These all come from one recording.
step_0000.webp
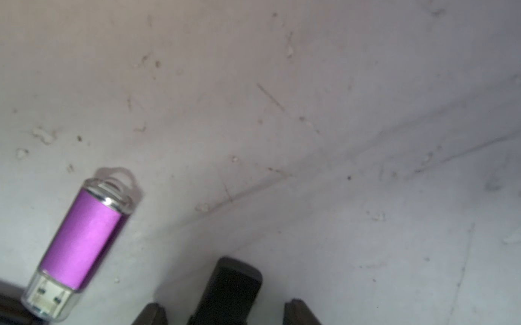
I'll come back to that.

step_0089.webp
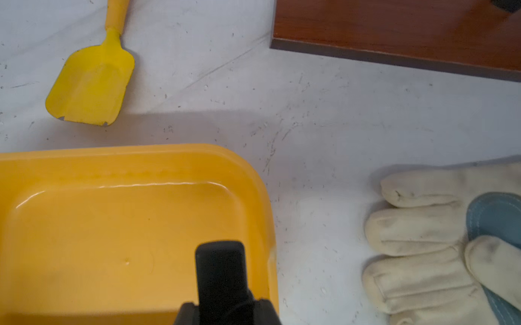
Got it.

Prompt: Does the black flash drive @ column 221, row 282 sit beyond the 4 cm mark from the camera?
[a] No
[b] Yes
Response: [b]

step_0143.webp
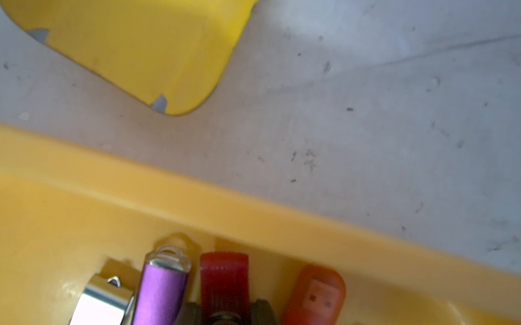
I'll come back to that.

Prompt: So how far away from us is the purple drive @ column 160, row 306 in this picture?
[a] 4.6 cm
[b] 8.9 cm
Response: [b]

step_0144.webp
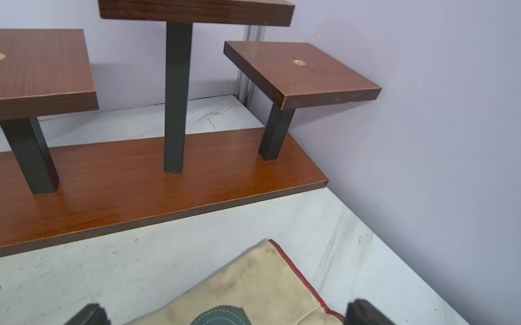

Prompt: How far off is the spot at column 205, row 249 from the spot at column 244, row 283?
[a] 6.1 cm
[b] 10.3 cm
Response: [a]

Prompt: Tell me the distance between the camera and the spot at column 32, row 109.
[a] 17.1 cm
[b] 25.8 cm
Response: [a]

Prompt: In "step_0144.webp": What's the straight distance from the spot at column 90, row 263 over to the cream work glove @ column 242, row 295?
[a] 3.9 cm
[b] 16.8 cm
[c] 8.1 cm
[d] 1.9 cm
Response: [b]

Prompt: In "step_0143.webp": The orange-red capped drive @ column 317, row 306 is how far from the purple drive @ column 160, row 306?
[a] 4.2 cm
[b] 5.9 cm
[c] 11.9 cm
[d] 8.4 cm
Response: [b]

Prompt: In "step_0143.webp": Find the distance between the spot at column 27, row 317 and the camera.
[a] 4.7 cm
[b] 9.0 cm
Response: [b]

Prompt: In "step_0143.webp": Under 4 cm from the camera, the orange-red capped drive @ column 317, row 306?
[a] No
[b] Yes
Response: [a]

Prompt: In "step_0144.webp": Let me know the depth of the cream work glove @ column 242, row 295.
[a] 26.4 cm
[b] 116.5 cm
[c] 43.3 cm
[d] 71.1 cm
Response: [a]

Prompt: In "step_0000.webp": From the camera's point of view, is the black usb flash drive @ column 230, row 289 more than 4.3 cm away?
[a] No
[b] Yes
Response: [b]

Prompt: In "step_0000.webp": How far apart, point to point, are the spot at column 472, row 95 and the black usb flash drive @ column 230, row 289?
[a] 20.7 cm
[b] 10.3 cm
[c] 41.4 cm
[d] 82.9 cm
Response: [b]

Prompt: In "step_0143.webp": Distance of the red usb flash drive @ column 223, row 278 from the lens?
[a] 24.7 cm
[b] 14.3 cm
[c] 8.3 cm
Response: [c]

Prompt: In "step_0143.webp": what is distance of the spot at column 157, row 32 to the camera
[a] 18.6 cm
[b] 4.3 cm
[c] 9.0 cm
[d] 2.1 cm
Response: [c]

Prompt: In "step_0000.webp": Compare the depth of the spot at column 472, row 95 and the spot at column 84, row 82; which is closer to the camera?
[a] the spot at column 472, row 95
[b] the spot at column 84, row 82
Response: [b]

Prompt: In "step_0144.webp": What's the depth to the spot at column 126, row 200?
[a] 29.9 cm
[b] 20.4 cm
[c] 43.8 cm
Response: [a]

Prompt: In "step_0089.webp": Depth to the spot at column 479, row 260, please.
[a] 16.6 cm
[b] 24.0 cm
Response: [b]

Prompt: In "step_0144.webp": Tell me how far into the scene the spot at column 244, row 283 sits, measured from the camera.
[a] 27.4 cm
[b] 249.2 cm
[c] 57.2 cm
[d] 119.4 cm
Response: [a]

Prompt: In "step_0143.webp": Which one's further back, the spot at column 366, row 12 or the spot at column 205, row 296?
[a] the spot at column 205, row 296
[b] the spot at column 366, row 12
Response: [b]

